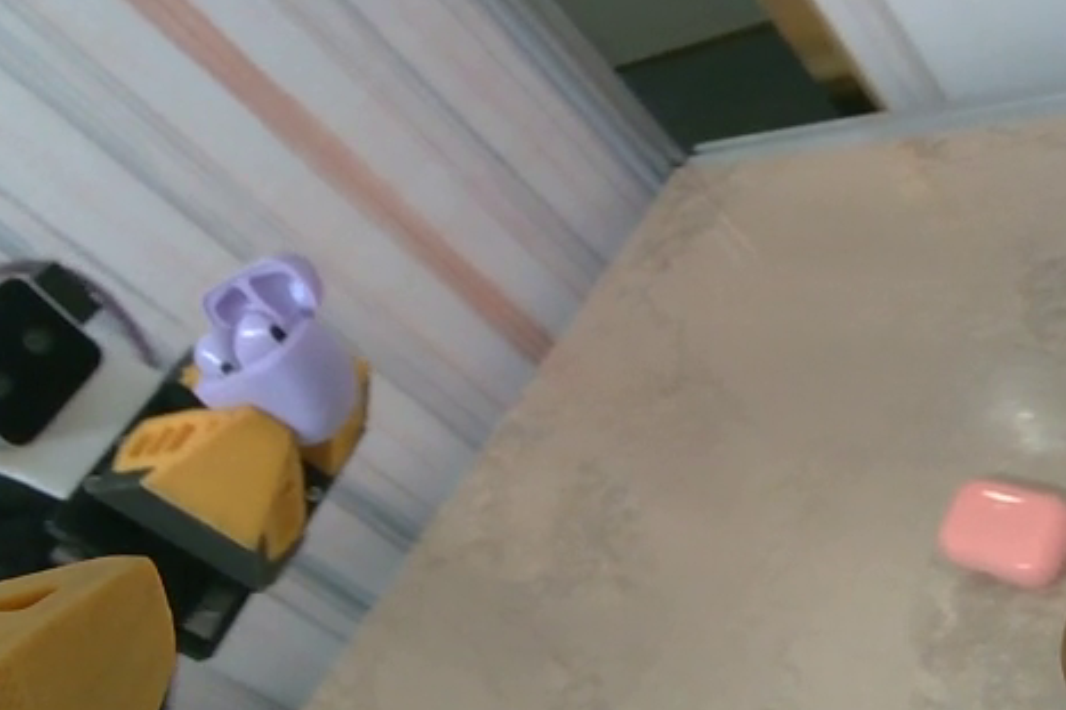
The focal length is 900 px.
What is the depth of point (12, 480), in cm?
29.3
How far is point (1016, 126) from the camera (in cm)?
63.2
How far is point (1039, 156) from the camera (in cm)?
59.4
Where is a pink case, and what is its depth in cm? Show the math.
Pixel: (1012, 533)
Opposite edges: (993, 575), (1024, 486)
Span in pixels = sqrt((1024 - 993)**2 + (575 - 486)**2) = 94 px
Actual span ~ 4.4 cm
Distance from the camera = focal length * actual span / span in pixels = 900 * 4.4 / 94 = 42.1 cm
